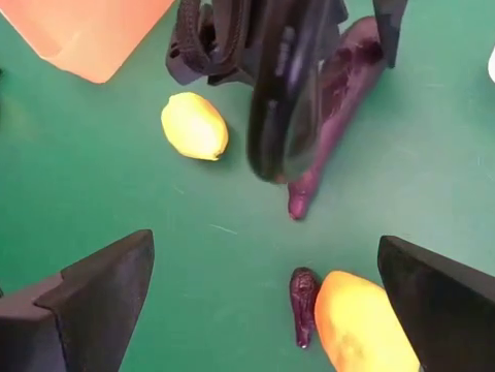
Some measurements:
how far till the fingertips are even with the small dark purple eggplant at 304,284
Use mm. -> Approx. 111 millimeters.
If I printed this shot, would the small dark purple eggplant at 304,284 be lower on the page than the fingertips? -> Yes.
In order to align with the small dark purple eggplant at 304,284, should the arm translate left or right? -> Right.
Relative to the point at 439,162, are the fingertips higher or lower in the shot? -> Lower.
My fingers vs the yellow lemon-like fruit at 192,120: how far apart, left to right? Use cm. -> 4.9 centimeters left.
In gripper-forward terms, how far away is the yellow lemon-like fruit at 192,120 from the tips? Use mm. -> Approx. 180 millimeters.
